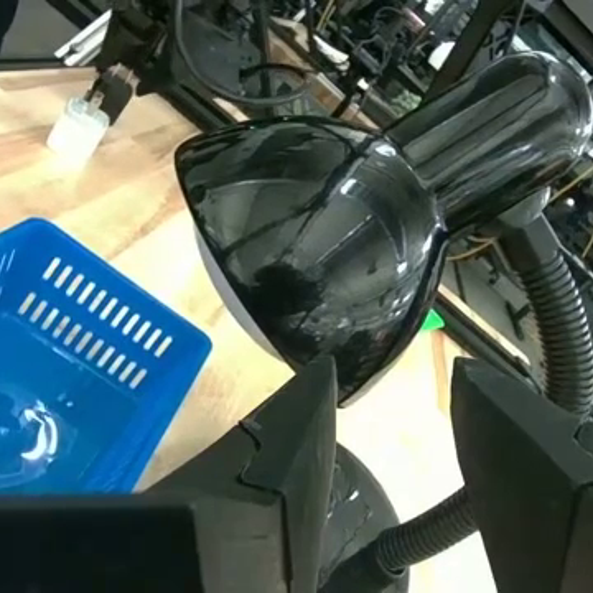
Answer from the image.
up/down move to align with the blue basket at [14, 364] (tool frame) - Down: 74 mm
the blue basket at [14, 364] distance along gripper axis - 143 mm
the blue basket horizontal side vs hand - Left
